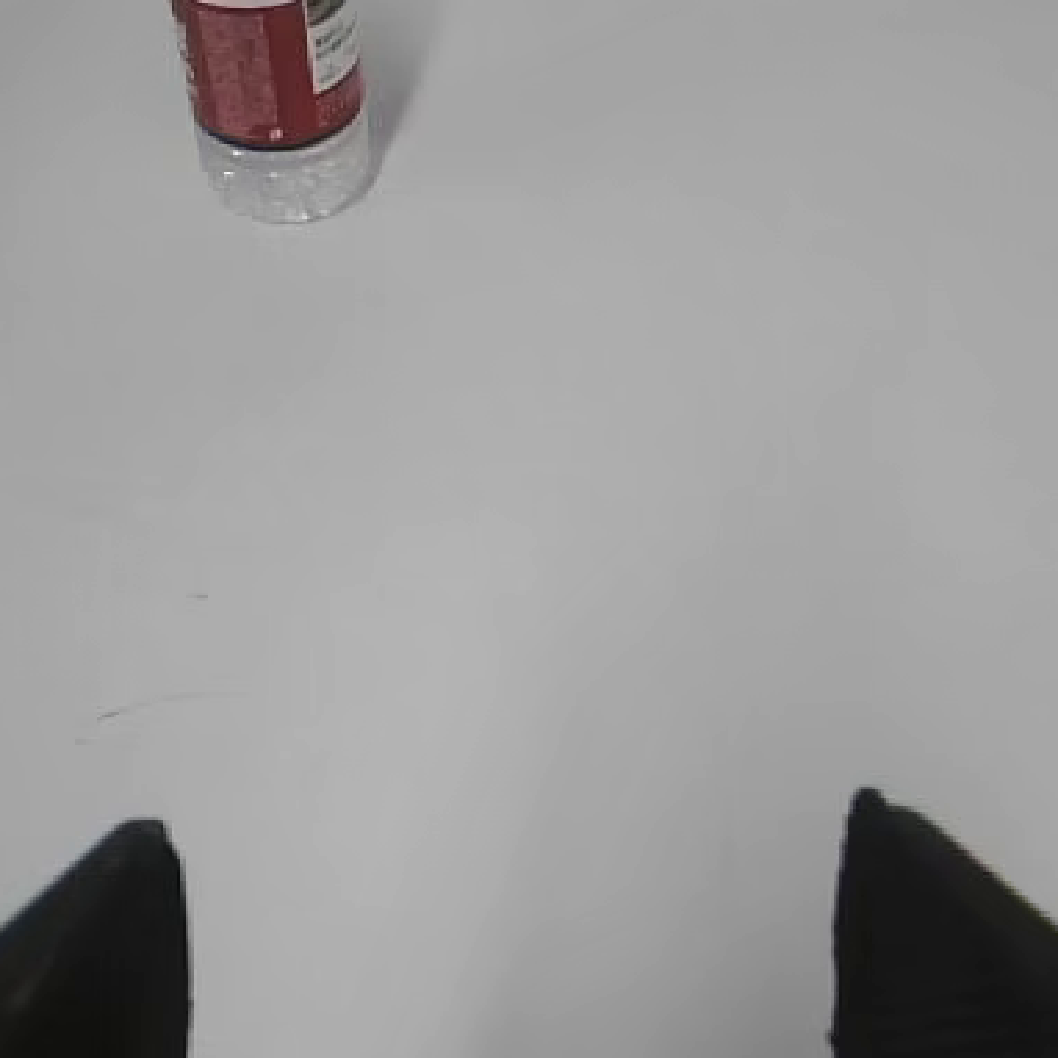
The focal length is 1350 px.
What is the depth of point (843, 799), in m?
0.38
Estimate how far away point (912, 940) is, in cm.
10.6
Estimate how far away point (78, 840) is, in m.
0.36
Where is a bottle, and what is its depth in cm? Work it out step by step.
Position in the image: (275, 76)
Opposite edges: (196, 112), (364, 95)
Apparent span = sqrt((364 - 196)^2 + (112 - 95)^2) = 169 px
Actual span ≈ 6.0 cm
Depth = focal length * actual span / apparent span = 1350 * 6.0 / 169 = 47.9 cm
